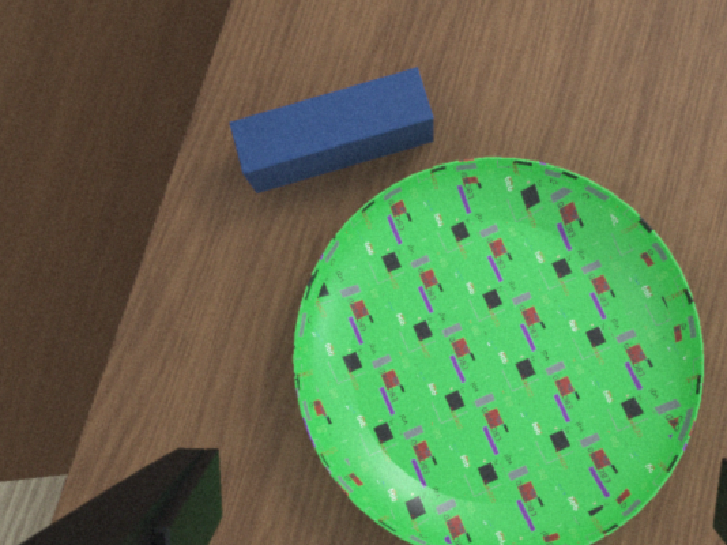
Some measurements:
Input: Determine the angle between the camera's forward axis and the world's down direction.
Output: 13°.
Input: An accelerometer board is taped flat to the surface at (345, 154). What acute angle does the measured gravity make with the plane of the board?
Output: 0°.
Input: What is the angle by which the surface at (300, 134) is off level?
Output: 0°.
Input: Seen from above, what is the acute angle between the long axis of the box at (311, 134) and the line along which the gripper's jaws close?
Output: 17°.
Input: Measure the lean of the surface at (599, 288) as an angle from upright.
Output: 90°.
